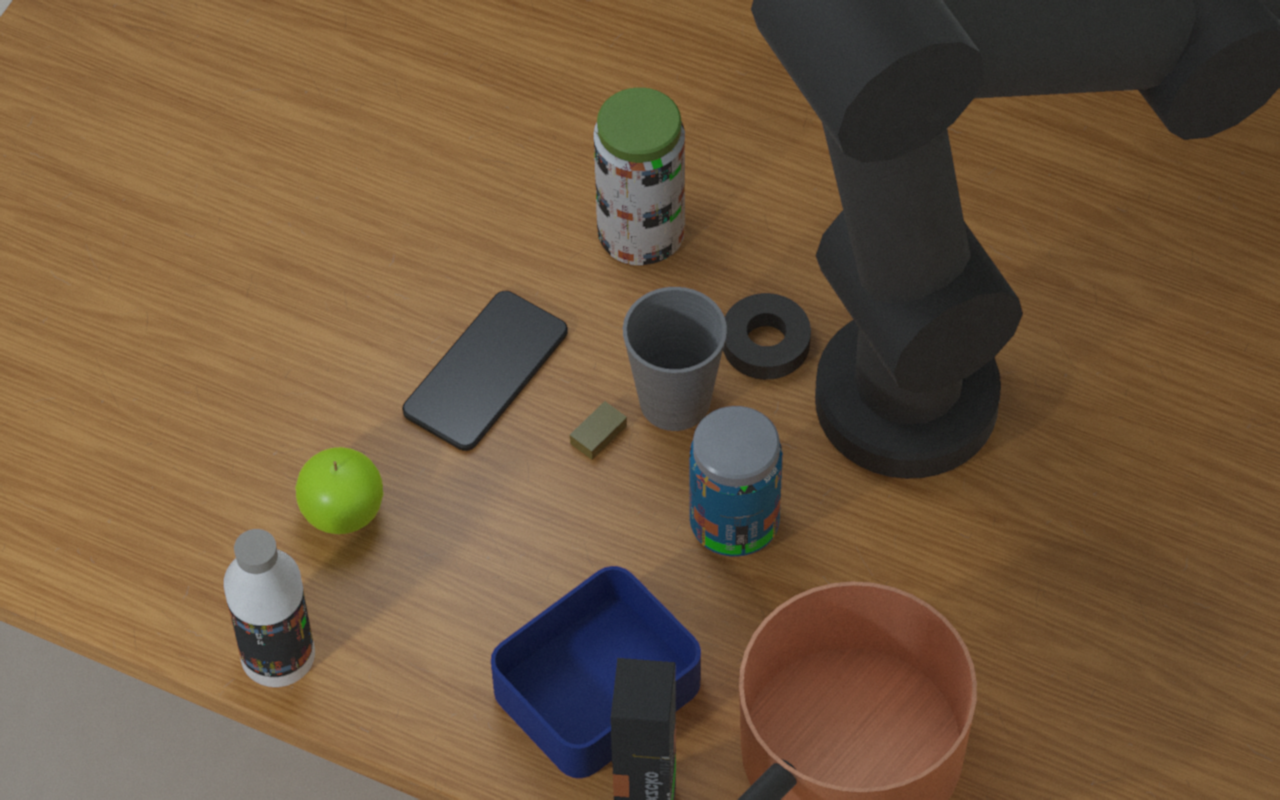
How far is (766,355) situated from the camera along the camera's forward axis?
8.608 ft

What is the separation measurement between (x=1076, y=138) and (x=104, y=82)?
0.817 m

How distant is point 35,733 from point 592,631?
3.209 ft

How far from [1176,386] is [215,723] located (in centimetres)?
112.8

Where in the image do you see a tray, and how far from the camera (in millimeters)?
[579,663], 2494 millimeters

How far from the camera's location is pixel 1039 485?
8.459 ft

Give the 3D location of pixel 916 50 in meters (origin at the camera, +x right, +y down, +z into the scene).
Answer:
(0.177, -0.223, 2.123)

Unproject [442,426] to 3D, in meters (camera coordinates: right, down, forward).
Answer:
(-0.155, 0.021, 2.604)

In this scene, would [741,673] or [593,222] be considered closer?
[741,673]

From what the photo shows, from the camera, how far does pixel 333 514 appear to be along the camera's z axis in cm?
251.8

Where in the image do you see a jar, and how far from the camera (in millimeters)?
[735,481], 2453 millimeters

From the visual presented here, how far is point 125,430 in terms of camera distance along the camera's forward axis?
8.578 ft

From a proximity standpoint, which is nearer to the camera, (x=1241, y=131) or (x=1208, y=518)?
(x=1208, y=518)

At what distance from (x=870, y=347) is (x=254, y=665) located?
0.520m

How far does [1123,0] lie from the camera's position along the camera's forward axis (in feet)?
7.592

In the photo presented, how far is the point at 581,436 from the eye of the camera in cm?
259.1

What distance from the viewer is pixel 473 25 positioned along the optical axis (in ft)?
9.296

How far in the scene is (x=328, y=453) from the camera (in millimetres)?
2533

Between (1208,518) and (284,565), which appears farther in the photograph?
(1208,518)
